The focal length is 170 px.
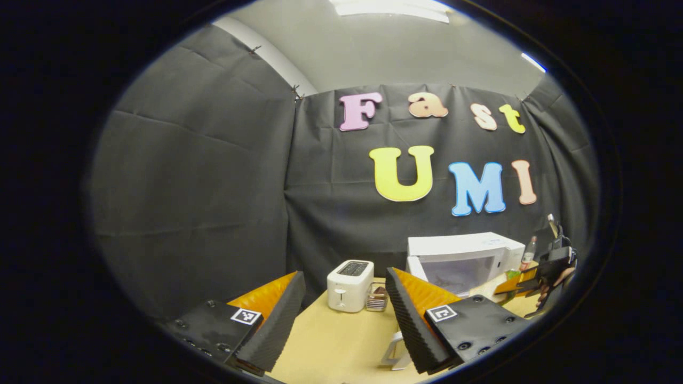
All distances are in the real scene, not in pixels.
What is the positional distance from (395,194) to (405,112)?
0.621 m

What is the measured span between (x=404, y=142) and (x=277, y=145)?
0.747 m

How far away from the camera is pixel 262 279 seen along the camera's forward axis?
27.07 inches

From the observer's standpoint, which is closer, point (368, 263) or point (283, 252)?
point (368, 263)

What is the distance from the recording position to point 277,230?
86.4 centimetres

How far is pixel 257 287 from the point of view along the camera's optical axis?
64.8 cm

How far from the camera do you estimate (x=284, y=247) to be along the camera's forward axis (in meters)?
0.894

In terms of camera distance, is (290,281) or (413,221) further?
(413,221)

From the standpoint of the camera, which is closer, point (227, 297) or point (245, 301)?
point (245, 301)

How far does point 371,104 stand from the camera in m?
1.009

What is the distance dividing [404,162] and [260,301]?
92.1 centimetres

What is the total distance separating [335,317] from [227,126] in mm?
1005

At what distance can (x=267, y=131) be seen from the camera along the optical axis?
85.9 cm

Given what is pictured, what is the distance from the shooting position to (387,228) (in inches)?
32.60

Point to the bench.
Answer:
[335,346]

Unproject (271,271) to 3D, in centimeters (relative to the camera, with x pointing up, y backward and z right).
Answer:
(-45.6, -76.1, -37.3)

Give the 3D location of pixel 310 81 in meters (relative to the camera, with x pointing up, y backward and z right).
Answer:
(2.266, -2.328, -0.568)

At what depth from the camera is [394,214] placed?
831 millimetres
